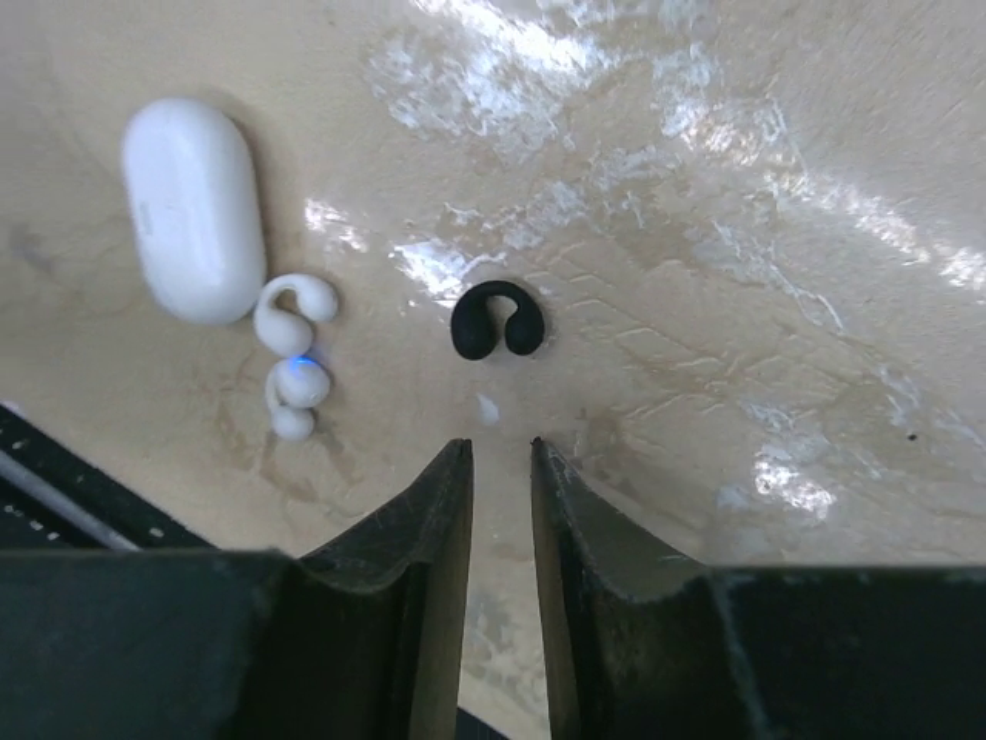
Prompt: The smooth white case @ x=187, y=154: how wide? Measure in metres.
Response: 0.035 m

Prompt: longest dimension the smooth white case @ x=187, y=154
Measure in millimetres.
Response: 64 mm

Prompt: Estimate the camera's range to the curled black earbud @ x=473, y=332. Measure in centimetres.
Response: 17.3 cm

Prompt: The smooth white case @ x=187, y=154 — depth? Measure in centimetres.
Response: 17.0 cm

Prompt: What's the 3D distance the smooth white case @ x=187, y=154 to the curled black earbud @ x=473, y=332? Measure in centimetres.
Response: 9.6 cm

